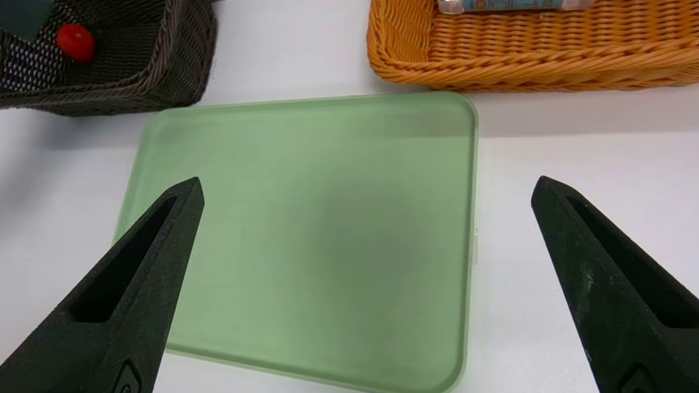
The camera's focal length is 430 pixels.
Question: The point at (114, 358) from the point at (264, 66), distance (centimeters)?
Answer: 47.6cm

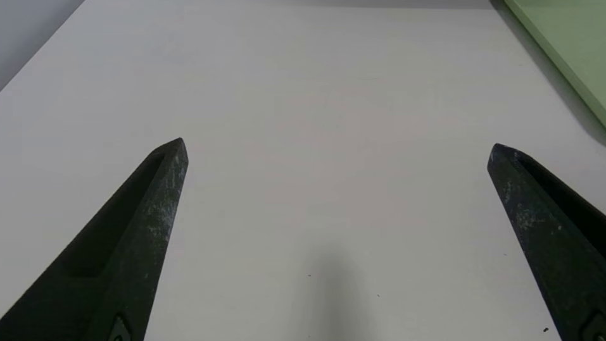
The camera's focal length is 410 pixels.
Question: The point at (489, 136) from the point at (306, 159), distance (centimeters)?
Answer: 12.2cm

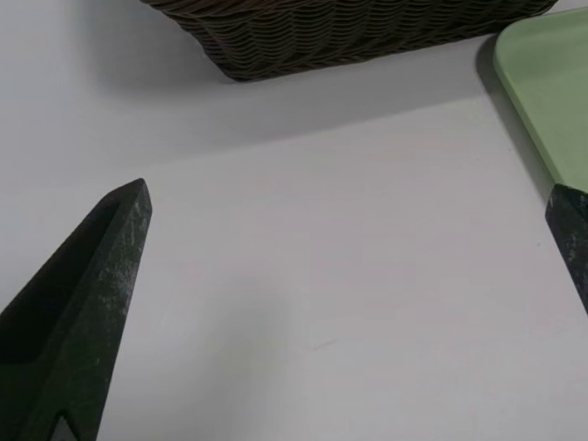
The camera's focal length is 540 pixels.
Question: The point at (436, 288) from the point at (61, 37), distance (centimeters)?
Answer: 30.8cm

